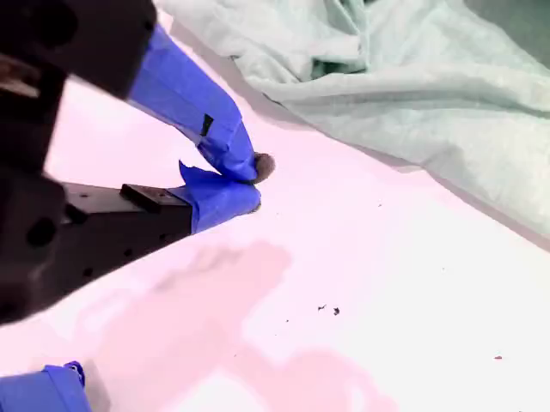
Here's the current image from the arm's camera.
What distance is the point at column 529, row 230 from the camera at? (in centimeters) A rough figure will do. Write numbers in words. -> Seventeen centimetres
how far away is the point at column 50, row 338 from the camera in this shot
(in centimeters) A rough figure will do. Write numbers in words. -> Twenty-two centimetres
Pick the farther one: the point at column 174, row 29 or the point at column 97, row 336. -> The point at column 174, row 29
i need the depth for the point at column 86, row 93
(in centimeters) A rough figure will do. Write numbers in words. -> Twenty-six centimetres
